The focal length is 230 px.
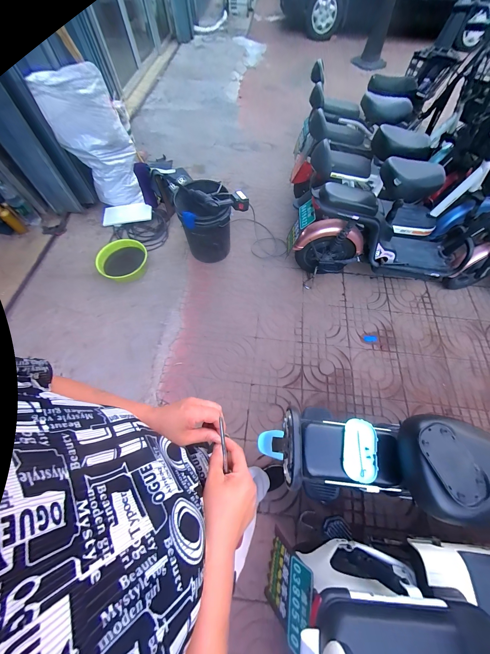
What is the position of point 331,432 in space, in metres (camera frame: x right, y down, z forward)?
(0.253, 0.311, 0.679)

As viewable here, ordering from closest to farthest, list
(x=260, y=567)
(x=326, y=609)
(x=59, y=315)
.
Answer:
(x=326, y=609) → (x=260, y=567) → (x=59, y=315)

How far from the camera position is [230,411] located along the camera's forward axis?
4.227ft

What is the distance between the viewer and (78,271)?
5.206 ft

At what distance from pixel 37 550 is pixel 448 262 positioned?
203.4 centimetres

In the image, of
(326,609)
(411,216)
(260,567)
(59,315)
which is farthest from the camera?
(411,216)

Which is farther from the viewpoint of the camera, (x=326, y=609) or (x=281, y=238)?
(x=281, y=238)

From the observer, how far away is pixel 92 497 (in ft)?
0.704

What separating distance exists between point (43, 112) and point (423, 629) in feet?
7.865

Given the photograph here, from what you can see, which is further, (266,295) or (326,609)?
(266,295)

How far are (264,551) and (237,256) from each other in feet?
5.646

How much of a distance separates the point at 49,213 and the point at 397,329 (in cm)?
259.0

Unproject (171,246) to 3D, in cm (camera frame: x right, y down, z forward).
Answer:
(-54.9, -60.7, 173.5)

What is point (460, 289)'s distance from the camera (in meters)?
1.709

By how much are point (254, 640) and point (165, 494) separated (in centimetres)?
129.4

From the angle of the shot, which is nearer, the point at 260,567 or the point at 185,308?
the point at 260,567

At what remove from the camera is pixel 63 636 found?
144 mm

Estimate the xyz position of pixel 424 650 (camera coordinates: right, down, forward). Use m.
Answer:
(0.386, 0.694, 0.495)

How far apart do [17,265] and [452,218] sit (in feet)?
9.207

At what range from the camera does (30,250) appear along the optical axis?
1.480 metres

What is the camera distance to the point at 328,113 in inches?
63.34

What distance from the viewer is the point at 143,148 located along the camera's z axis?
200.8cm

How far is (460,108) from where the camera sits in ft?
5.587
